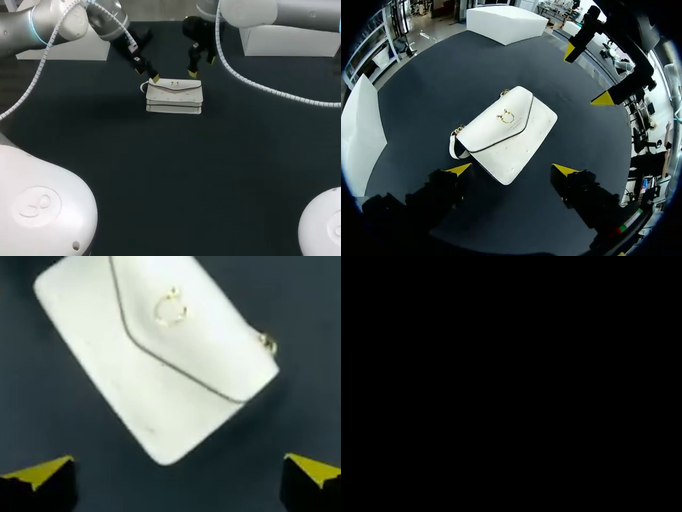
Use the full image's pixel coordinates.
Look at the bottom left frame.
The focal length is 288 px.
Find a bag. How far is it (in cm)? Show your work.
Location: (157, 350)
Endpoints: (92, 381), (215, 284)
Span in the image = √((215 - 92)² + (381 - 284)²) = 157 px
Real span ≈ 13.0 cm
Depth = focal length × real span / span in the image = 288 × 13.0 / 157 = 23.8 cm
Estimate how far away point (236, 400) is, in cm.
22.4
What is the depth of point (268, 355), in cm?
23.5
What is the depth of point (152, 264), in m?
0.236
